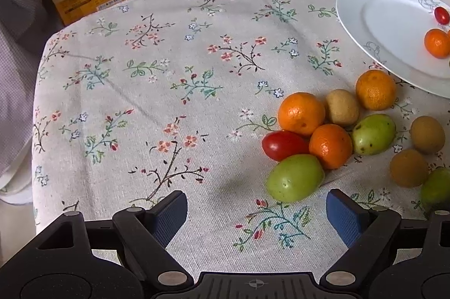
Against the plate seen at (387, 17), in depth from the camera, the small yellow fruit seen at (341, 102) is closer.
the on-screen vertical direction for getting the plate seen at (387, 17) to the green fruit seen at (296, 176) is down
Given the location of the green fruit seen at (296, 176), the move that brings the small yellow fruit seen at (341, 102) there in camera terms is 1 in to the left, 2 in down and 1 in back.
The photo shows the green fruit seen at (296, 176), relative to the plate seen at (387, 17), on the left.
